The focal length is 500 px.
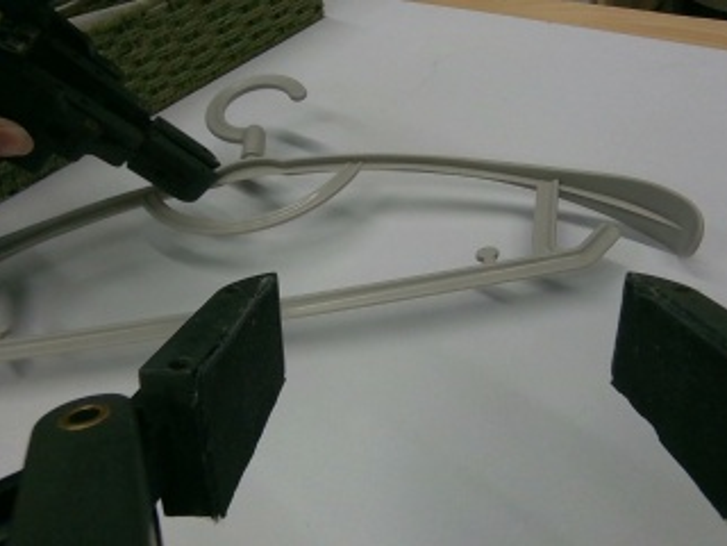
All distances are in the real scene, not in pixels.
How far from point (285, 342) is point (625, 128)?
0.234 meters

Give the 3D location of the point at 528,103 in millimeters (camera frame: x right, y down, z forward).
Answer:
(111, -113, 322)

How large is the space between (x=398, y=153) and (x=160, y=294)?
152 millimetres

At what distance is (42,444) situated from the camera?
0.064 m

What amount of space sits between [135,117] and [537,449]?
0.244m

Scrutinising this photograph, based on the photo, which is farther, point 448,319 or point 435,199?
point 435,199

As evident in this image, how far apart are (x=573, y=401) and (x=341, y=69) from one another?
326mm

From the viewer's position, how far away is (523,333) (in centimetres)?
20.7

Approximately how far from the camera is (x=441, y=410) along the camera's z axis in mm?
192

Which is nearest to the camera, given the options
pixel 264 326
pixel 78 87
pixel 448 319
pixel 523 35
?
pixel 264 326

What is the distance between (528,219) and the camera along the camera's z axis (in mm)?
251

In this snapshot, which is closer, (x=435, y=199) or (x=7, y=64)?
(x=7, y=64)

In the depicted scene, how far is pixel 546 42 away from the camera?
0.373 metres

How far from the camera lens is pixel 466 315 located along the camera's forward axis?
219mm

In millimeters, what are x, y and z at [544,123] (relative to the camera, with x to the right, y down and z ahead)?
(114, -94, 303)

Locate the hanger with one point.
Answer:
(437,164)

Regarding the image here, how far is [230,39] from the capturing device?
17.05 inches

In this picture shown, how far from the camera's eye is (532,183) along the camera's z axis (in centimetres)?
25.2
